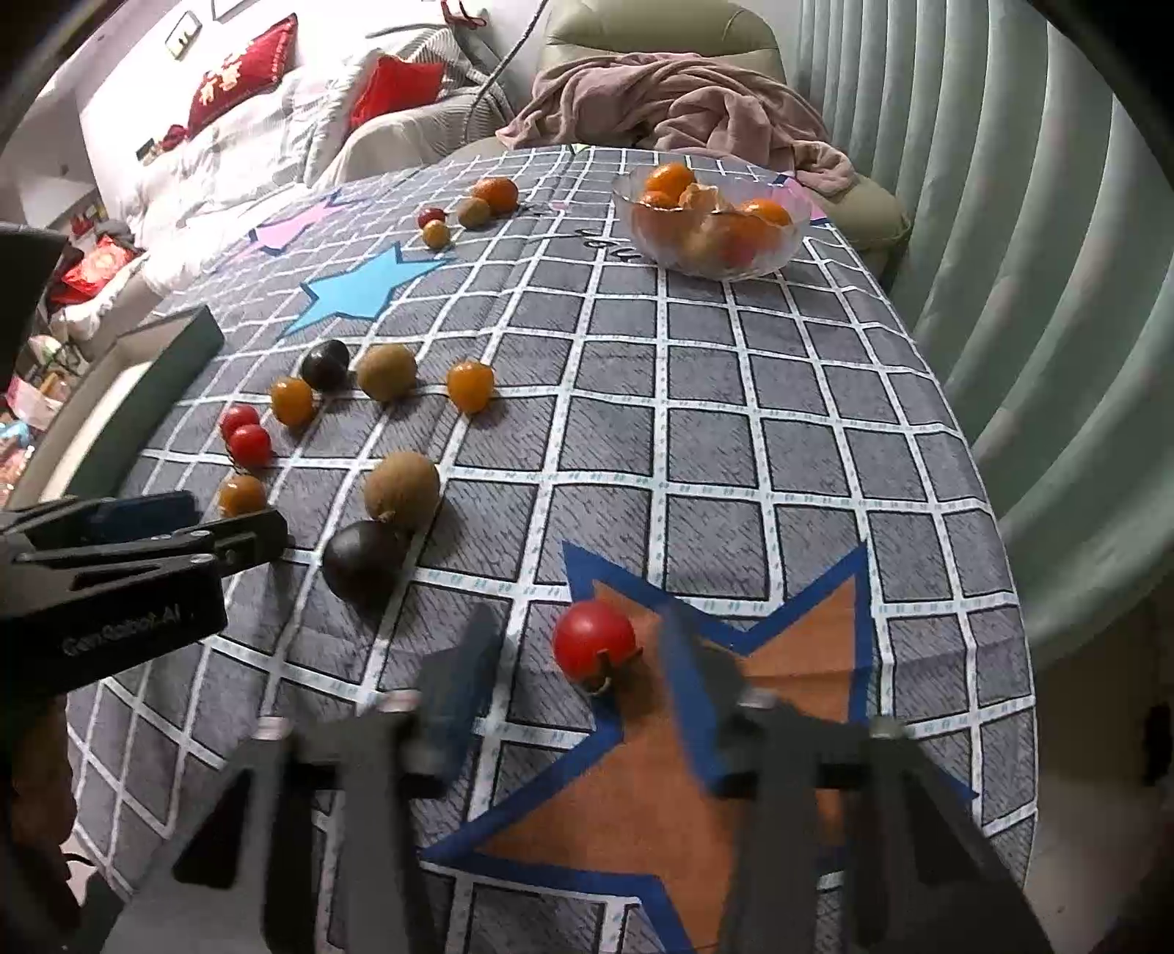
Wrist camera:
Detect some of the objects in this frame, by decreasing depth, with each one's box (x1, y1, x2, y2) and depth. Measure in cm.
small orange fruit: [470, 177, 519, 215]; 30.2 cm
small orange fruit: [644, 162, 696, 204]; 23.6 cm
clear glass bowl: [612, 167, 811, 280]; 21.3 cm
small orange fruit: [737, 198, 792, 226]; 20.5 cm
dark purple round fruit: [299, 339, 350, 392]; 18.5 cm
brown kiwi fruit: [355, 343, 417, 402]; 17.5 cm
small orange fruit: [270, 377, 314, 429]; 17.4 cm
small orange fruit: [446, 360, 495, 415]; 17.2 cm
red cherry tomato: [219, 404, 260, 442]; 17.0 cm
red cherry tomato: [227, 424, 271, 469]; 16.2 cm
brown kiwi fruit: [363, 451, 440, 531]; 13.5 cm
dark purple round fruit: [321, 520, 408, 607]; 12.2 cm
red cherry tomato: [553, 600, 638, 682]; 10.9 cm

